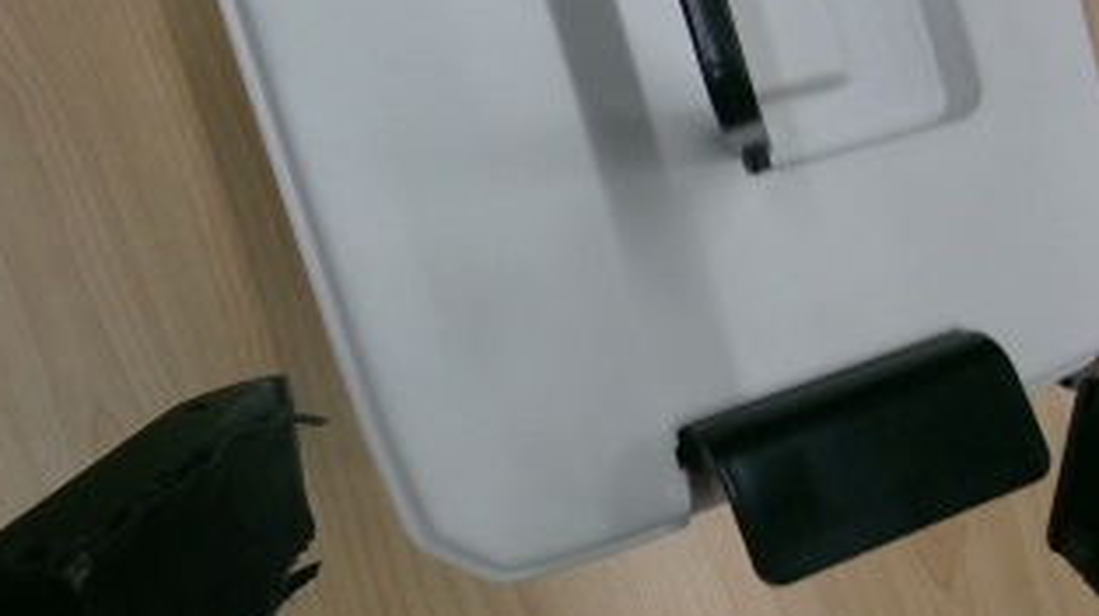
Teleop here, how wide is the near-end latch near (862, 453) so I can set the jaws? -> 0.032 metres.
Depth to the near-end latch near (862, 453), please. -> 0.143 metres.
